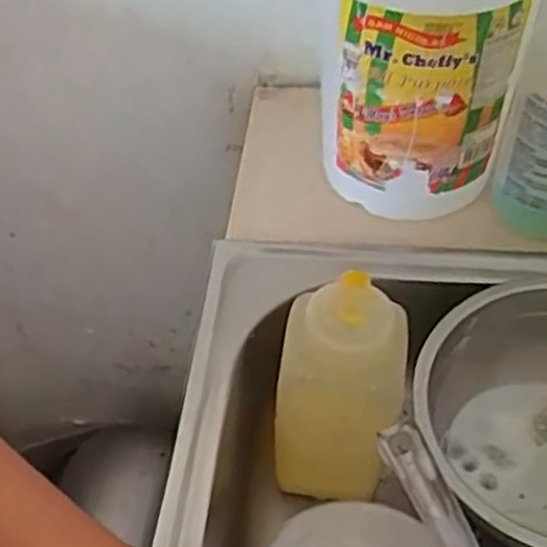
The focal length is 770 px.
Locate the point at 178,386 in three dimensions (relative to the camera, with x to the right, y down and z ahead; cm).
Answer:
(-14.0, 16.7, 111.9)

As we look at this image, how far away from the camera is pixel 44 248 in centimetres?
95.0

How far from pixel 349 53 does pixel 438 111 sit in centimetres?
7.1

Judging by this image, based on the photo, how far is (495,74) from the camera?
1.743ft

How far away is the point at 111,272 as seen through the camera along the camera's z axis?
98.1 centimetres

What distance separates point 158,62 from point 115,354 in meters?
0.483

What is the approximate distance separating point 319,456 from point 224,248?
0.176 m

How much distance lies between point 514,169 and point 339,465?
0.247 metres

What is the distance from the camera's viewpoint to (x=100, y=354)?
3.651 ft

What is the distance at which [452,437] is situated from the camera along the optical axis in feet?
1.889

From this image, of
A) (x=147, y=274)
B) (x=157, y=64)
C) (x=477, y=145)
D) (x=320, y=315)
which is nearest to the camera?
(x=320, y=315)

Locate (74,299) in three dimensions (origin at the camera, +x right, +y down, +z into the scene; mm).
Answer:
(-260, 36, 1014)

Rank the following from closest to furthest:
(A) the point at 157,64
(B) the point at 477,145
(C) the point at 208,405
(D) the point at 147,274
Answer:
(C) the point at 208,405, (B) the point at 477,145, (A) the point at 157,64, (D) the point at 147,274

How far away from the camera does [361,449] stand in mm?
508

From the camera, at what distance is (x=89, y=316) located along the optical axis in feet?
3.393

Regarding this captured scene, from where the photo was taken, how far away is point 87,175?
0.876 m

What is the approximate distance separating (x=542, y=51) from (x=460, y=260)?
0.151 metres

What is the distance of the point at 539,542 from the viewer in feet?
1.457

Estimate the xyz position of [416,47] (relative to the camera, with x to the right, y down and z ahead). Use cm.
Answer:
(9.0, -13.9, 50.3)

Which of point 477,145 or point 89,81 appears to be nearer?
point 477,145

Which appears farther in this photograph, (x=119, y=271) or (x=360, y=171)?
(x=119, y=271)

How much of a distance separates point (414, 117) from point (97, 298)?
0.590 m

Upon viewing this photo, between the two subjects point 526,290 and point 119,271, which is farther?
point 119,271
